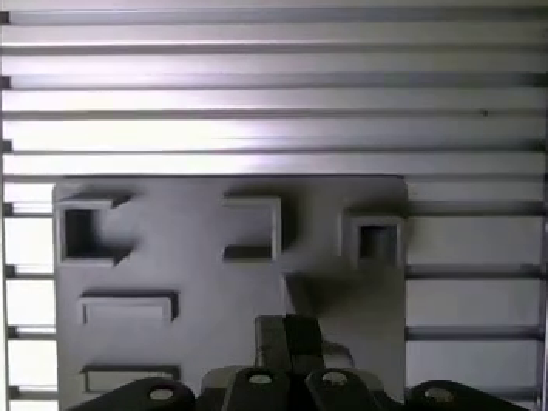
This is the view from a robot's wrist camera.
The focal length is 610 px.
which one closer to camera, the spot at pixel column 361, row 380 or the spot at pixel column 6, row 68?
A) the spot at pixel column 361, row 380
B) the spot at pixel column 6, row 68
A) the spot at pixel column 361, row 380
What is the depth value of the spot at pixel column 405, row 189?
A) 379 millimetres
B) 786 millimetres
A) 379 millimetres
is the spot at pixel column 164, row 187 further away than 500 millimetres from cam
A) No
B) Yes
A) No
